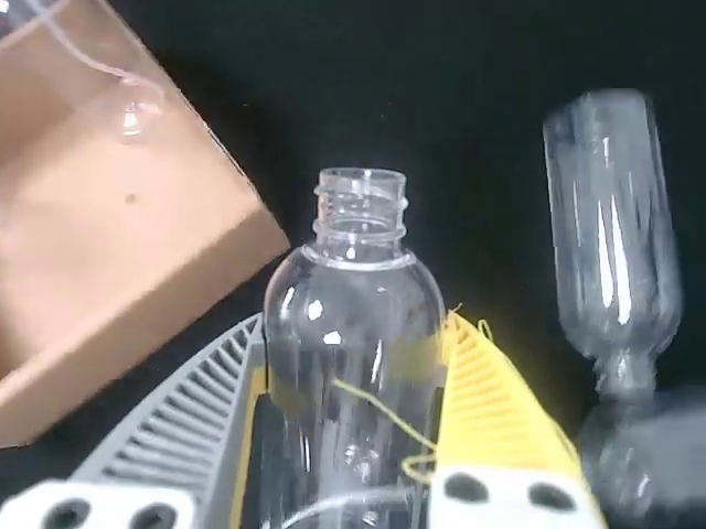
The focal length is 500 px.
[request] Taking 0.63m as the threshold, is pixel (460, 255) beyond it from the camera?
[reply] No
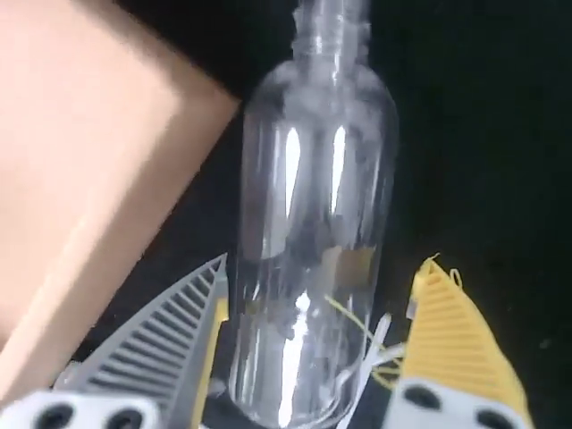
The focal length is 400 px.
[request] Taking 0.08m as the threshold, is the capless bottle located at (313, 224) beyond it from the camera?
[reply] Yes
